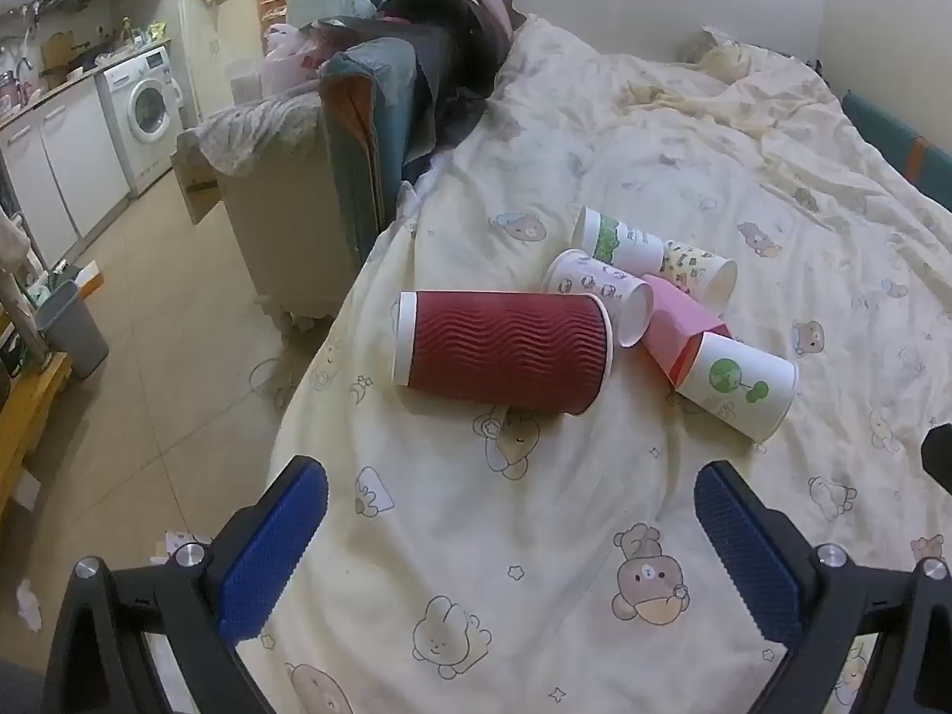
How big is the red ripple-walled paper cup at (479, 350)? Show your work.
Physical span ≈ 13.1 cm
Edge pixels: (395, 347), (612, 355)
Span in pixels = √((612 - 395)² + (355 - 347)²) = 217 px
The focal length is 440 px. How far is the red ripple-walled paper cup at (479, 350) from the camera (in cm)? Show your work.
Depth = focal length · physical span / span in pixels = 440 · 13.1 / 217 = 26.6 cm
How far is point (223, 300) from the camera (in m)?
1.110
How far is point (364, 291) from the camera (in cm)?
33.0
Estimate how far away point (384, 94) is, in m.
0.415
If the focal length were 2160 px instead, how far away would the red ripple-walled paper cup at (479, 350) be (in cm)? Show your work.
Depth = focal length · physical span / span in pixels = 2160 · 13.1 / 217 = 130.4 cm
